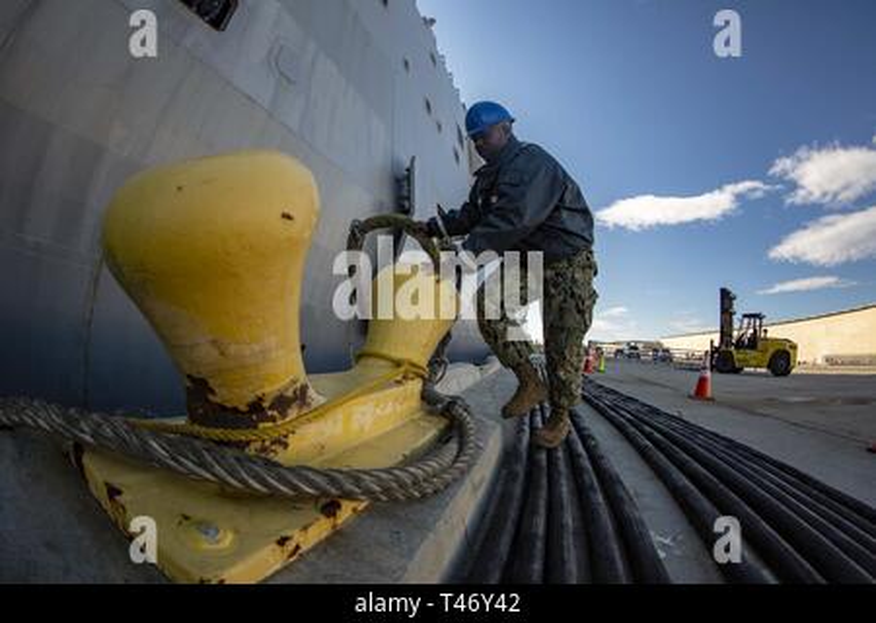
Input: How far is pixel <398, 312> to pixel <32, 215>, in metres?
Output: 1.389 m.
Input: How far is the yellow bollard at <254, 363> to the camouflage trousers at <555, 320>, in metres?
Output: 1.762 m.
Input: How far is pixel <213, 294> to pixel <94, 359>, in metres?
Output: 1.239 m.
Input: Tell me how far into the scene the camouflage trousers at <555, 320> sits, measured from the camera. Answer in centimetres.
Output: 278.6 cm.
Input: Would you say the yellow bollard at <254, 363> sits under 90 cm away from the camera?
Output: Nope.
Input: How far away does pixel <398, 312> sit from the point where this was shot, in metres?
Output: 2.135 m.
